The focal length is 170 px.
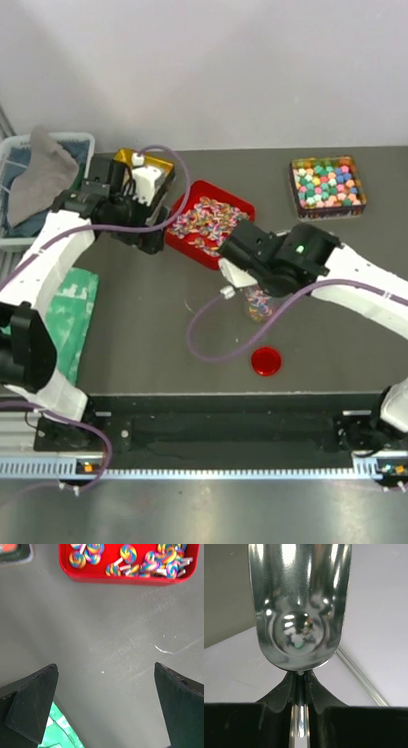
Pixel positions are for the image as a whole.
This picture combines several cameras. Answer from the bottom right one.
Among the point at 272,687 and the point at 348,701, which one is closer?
the point at 272,687

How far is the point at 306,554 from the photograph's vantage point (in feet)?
0.331

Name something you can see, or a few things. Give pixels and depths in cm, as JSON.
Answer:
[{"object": "shiny metal scoop", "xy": [299, 607], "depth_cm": 11.3}]

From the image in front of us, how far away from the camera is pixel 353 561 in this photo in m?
0.569

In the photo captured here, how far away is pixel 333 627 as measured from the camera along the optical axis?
0.393ft

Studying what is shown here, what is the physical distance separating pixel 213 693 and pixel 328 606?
0.537m

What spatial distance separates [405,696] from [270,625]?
72.9cm

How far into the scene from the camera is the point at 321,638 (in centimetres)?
12.2

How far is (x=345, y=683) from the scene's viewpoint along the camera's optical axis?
737mm

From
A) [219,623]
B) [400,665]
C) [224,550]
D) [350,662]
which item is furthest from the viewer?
[350,662]

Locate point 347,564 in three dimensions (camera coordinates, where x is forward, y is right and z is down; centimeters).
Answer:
(10.5, 2.6, -5.2)

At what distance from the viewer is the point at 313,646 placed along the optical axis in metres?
0.123

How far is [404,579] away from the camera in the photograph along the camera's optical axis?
489 millimetres

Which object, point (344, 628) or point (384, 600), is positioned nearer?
point (384, 600)

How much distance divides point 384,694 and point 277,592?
77.1 centimetres

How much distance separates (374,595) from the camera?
1.878 feet

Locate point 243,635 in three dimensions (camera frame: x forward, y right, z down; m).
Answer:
(0.639, -0.241, -0.040)

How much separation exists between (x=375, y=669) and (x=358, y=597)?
31.0 cm
